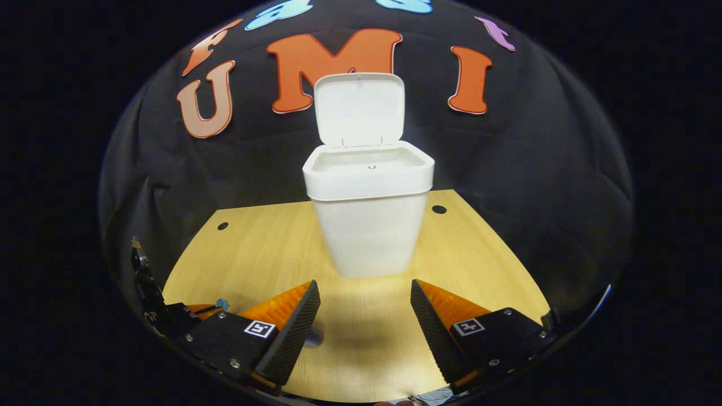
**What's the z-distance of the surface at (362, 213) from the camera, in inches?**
The surface at (362, 213) is at a depth of 10.3in.

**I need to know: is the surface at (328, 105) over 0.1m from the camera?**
yep

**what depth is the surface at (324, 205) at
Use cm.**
The estimated depth of the surface at (324, 205) from the camera is 25.0cm.

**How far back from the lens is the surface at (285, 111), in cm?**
The camera sees the surface at (285, 111) at a depth of 38.6cm.

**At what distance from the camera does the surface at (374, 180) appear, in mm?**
Measured from the camera, the surface at (374, 180) is 227mm away.

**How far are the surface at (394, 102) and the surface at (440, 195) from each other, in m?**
A string stretched from the surface at (394, 102) to the surface at (440, 195) would measure 0.459m.

